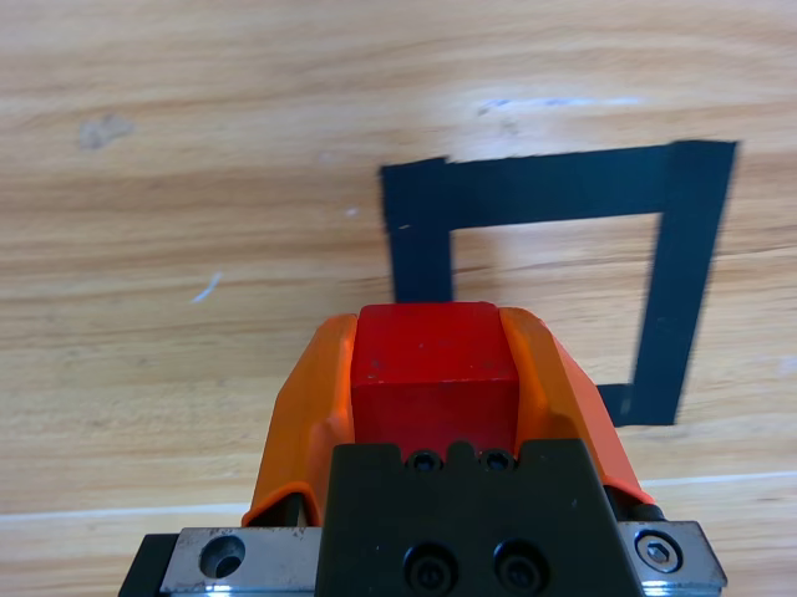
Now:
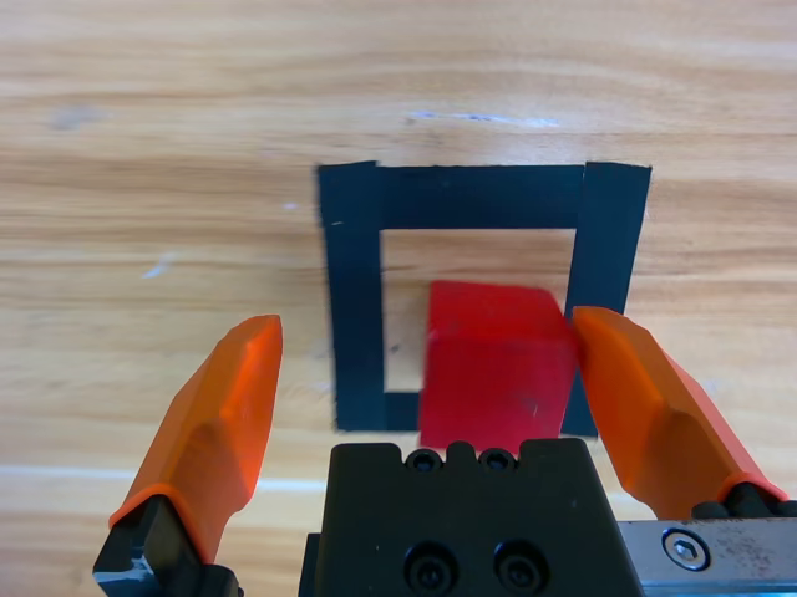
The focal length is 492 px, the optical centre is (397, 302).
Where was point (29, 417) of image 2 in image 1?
[69, 460]
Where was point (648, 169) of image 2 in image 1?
[732, 145]
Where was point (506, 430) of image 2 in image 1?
hidden
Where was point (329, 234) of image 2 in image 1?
[395, 239]
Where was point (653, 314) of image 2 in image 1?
[736, 293]
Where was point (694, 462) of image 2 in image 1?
out of view
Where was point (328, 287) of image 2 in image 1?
[394, 296]
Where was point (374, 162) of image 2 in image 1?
[443, 158]
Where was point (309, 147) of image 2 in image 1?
[371, 147]
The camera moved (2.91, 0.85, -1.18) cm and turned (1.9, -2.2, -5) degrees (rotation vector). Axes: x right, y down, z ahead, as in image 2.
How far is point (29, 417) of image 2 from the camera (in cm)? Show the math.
Same point in image 1: (69, 460)
Lens distortion: small
Without the rotation = (69, 460) rotated by (-1.9, 2.2, 5) degrees = (80, 446)
Parallax in x = 80 - 29 = 51 px
Pixels from centre = 80 - 397 = -317 px
Depth = (focal length × move right - pixels from centre × move ahead) / parallax = (492 × 2.91 - (-317) × (-1.18)) / 51 = (1431.72 - 374.06) / 51 = 1057.66 / 51 = 20.7 cm
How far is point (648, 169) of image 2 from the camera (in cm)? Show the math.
Same point in image 1: (732, 145)
Lens distortion: small
Without the rotation = (732, 145) rotated by (-1.9, 2.2, 5) degrees = (769, 190)
Parallax in x = 769 - 648 = 121 px
Pixels from centre = 769 - 397 = 372 px
Depth = (focal length × move right - pixels from centre × move ahead) / parallax = (492 × 2.91 - 372 × (-1.18)) / 121 = (1431.72 - (-438.96)) / 121 = 1870.68 / 121 = 15.5 cm
